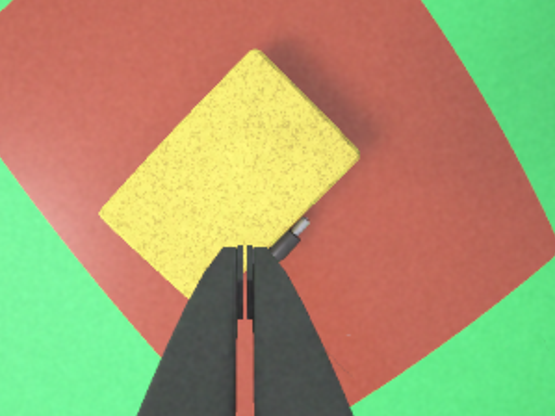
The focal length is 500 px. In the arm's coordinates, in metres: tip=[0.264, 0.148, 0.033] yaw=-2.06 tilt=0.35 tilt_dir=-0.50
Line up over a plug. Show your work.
Plug: at (288, 240)
Where the gripper would land: (244, 205)
Gap right in the picture ~ 0.024 m
Gap up in the picture ~ -0.021 m
Picture right, in the arm's axes = (cos(yaw), sin(yaw)) = (cos(-2.06), sin(-2.06)) = (-0.470, -0.883)
Picture up, in the arm's axes = (-sin(yaw), cos(yaw)) = (0.883, -0.470)
Move = gap right * picture right + gap up * picture up = 0.024 * (-0.470, -0.883) + (-0.021) * (0.883, -0.470) = (-0.030, -0.011) m
New position = tip + move = (0.264, 0.148) + (-0.030, -0.011) = (0.234, 0.137) m
Distance to move = sqrt((-0.030)**2 + (-0.011)**2) = 0.032 m
Already lined up (within 0.02 m)? 0.032 >= 0.02, so no
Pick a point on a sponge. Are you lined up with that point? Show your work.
Sponge: at (231, 173)
Where the gripper would land: (244, 205)
Gap right in the picture ~ -0.006 m
Gap up in the picture ~ 0.016 m
Picture right, in the arm's axes = (cos(yaw), sin(yaw)) = (cos(-2.06), sin(-2.06)) = (-0.470, -0.883)
Picture up, in the arm's axes = (-sin(yaw), cos(yaw)) = (0.883, -0.470)
Move = gap right * picture right + gap up * picture up = -0.006 * (-0.470, -0.883) + 0.016 * (0.883, -0.470) = (0.017, -0.002) m
New position = tip + move = (0.264, 0.148) + (0.017, -0.002) = (0.281, 0.146) m
Distance to move = sqrt(0.017**2 + (-0.002)**2) = 0.017 m
Lined up (within 0.02 m)? 0.017 < 0.02, so yes
